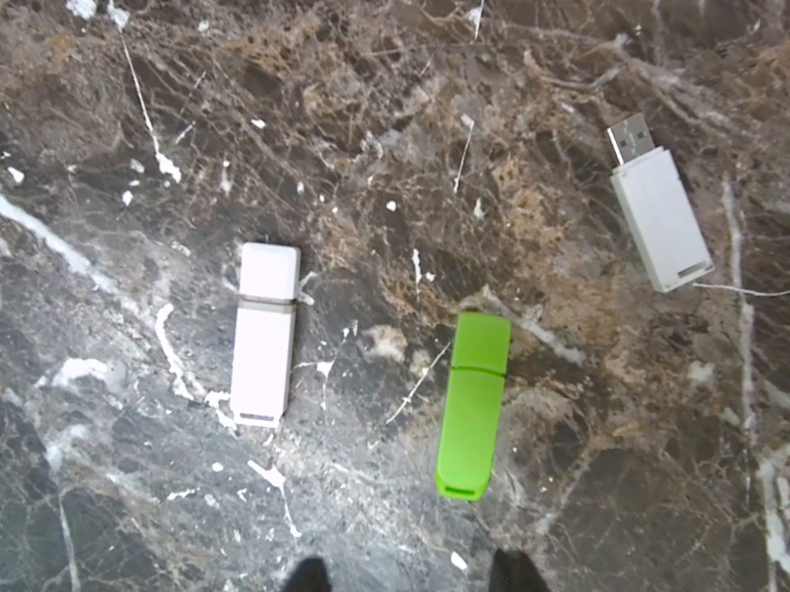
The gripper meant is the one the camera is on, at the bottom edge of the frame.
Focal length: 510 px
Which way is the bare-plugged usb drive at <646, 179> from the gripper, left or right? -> Right.
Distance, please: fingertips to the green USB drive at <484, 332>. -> 87 mm.
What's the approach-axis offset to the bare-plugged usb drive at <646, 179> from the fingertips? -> 101 mm.
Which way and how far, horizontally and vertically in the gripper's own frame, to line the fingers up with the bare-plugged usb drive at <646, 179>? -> Right 74 mm / up 43 mm.
